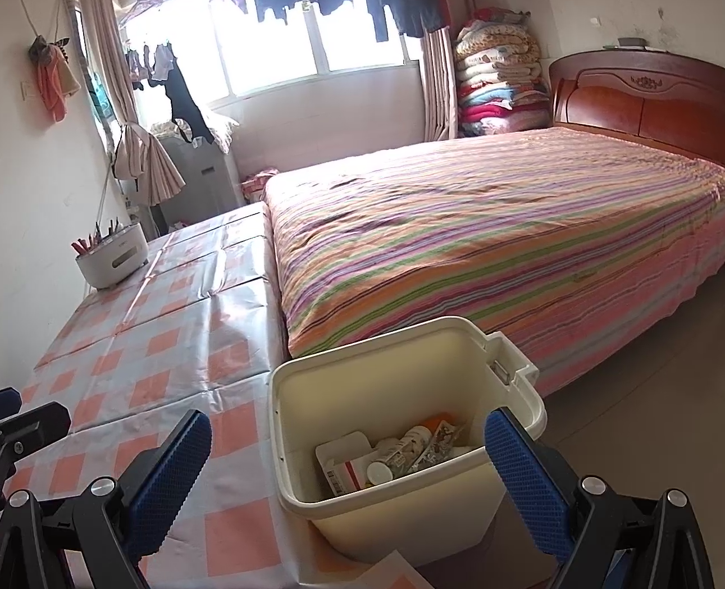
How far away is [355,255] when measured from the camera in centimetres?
54.5

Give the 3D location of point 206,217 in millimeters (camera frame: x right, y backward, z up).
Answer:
(-1048, -2145, 538)

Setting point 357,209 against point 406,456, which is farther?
point 357,209

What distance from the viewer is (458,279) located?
0.474 meters

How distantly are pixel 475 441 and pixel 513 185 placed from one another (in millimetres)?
651

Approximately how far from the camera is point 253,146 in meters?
2.509

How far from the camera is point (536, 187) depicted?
73.0cm

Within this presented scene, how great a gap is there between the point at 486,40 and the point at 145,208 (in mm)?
2615

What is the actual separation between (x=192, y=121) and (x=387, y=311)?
6.275 ft

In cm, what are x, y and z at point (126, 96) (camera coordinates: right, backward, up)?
(-125.3, -131.7, 111.5)

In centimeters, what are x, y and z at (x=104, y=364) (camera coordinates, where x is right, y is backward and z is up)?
(-40.2, -42.1, -10.3)

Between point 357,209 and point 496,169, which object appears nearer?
point 357,209

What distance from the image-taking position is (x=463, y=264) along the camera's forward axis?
1.562 ft

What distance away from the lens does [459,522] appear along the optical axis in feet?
0.928

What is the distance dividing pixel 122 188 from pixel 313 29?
198.7 cm

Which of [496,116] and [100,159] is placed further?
[496,116]

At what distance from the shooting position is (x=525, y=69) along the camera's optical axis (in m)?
2.011

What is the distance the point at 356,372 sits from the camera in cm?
34.8

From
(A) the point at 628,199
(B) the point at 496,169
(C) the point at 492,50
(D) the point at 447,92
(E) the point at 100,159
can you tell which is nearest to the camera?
(A) the point at 628,199

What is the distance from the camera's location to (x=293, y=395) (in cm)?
33.4

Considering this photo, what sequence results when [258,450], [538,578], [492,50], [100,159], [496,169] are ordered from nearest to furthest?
[258,450] < [538,578] < [496,169] < [100,159] < [492,50]

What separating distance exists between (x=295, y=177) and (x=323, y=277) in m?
1.050

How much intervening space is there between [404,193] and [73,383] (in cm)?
79.2
